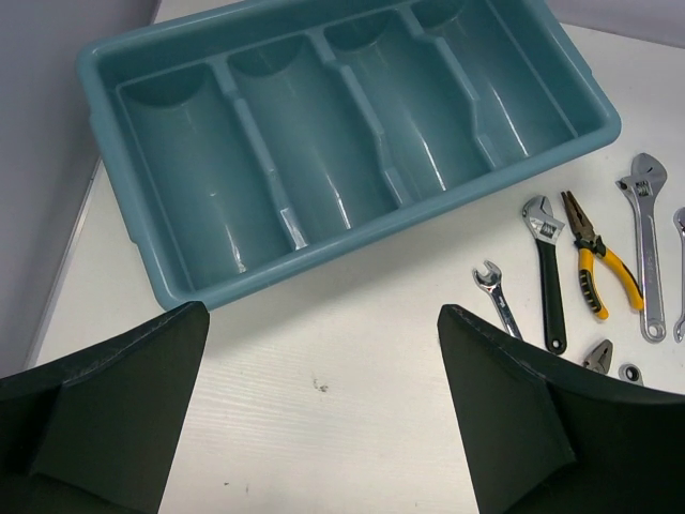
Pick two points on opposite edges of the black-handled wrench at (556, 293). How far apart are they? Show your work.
Actual size ~ 18.5 cm
Edge pixels: (539, 195), (566, 350)
Apparent size = sqrt((566 - 539)**2 + (350 - 195)**2) = 157 px
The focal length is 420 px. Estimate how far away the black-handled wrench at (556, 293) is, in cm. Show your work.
Distance from the camera = focal length * actual size / apparent size = 420 * 18.5 / 157 = 49.5 cm
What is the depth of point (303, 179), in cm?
46.8
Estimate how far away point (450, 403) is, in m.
0.437
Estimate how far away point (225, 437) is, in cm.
40.8
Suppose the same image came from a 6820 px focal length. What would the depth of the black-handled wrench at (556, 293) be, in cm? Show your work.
Distance from the camera = focal length * actual size / apparent size = 6820 * 18.5 / 157 = 803.6 cm
